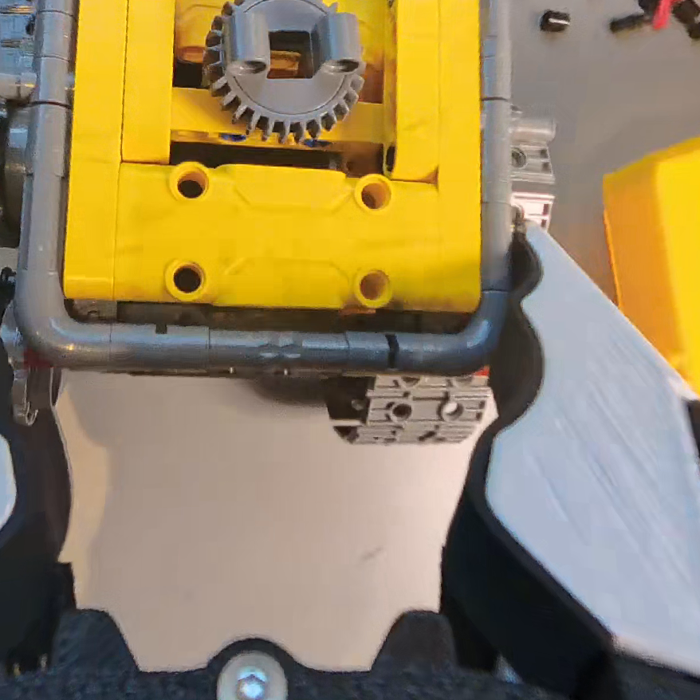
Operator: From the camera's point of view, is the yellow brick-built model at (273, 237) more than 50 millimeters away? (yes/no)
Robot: yes
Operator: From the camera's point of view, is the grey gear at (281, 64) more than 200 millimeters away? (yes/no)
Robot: no
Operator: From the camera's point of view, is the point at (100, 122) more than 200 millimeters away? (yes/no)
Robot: no
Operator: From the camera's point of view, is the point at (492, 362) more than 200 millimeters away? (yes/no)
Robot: no
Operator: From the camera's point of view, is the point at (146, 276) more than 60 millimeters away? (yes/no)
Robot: yes
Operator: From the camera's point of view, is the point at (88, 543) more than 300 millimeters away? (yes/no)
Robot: no
